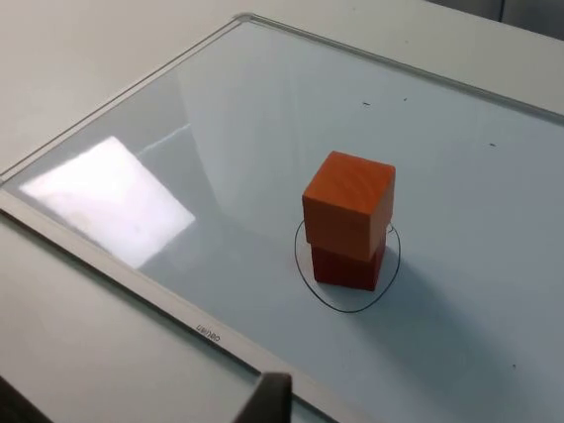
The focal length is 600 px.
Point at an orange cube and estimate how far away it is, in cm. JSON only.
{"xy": [348, 197], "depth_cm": 39.4}
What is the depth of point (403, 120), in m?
0.613
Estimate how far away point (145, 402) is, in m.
0.423
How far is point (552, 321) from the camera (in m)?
0.445
